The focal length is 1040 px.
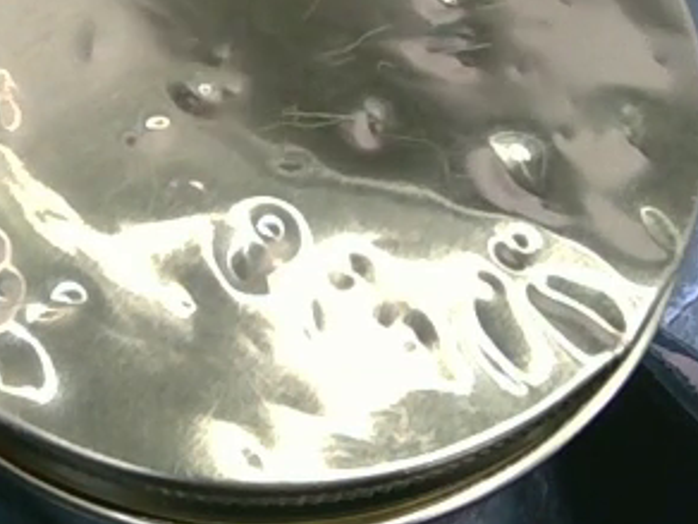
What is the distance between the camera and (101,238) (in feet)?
0.273

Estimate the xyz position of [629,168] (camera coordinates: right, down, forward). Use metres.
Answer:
(0.024, -0.008, 0.090)

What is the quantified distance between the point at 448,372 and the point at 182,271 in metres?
0.022

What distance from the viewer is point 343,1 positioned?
0.312ft

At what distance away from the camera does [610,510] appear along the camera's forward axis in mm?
89

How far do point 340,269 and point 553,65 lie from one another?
1.12 inches

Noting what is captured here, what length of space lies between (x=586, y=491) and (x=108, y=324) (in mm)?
45

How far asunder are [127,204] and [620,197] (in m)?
0.041

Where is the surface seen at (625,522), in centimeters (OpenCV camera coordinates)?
(2.2, 2.1, 8.6)

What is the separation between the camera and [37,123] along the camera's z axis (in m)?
0.087

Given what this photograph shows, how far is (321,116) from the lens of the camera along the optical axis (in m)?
0.089

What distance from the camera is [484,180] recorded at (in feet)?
0.288

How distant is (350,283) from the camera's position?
0.083 m

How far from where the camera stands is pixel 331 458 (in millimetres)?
77

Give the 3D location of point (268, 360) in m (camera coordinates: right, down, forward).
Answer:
(-0.006, 0.007, 0.080)

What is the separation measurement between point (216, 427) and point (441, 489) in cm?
1.9

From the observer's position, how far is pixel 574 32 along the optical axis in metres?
0.096

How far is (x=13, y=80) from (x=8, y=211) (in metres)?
0.013
